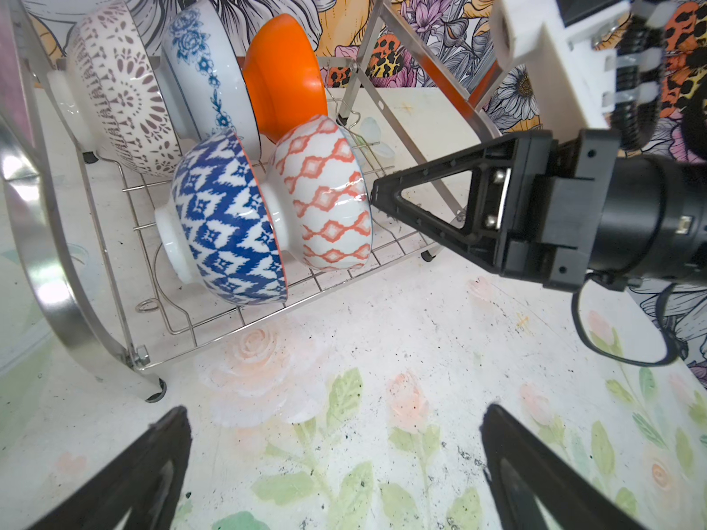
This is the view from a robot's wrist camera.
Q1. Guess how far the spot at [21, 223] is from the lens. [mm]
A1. 111 mm from the camera.

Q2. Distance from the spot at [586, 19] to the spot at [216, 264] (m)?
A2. Estimated: 0.217 m.

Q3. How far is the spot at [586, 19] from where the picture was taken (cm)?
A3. Somewhere near 14.5 cm.

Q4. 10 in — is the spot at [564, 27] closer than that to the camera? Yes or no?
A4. Yes

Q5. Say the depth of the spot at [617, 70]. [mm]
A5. Estimated at 165 mm.

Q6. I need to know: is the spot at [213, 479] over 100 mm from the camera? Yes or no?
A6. Yes

